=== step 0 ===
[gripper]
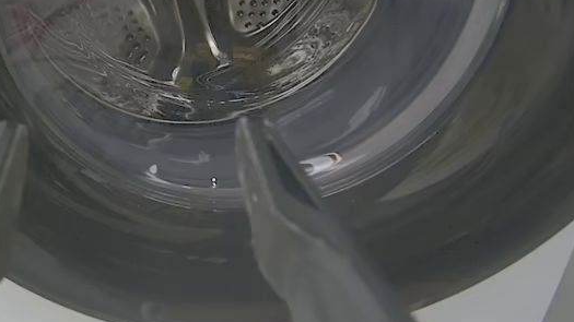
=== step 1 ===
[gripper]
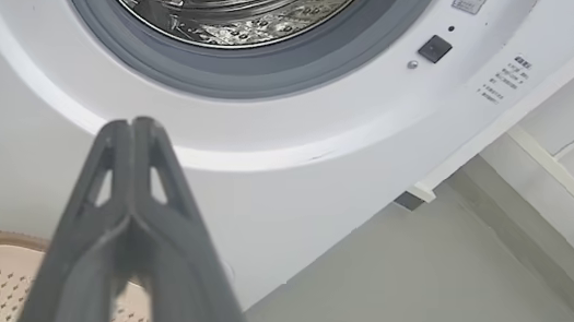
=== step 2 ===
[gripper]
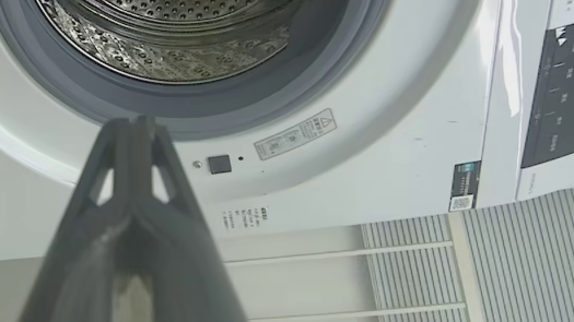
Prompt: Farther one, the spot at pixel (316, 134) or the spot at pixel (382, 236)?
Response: the spot at pixel (382, 236)

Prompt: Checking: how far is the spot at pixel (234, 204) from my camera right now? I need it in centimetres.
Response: 59.2cm

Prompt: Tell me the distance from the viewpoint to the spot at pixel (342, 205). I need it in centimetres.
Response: 60.6cm

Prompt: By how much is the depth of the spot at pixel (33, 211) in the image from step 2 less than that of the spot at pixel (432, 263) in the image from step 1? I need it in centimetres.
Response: 81.4cm

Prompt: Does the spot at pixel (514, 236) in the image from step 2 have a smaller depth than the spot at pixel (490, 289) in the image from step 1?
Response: no

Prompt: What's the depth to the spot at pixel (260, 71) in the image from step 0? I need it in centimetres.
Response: 42.9cm

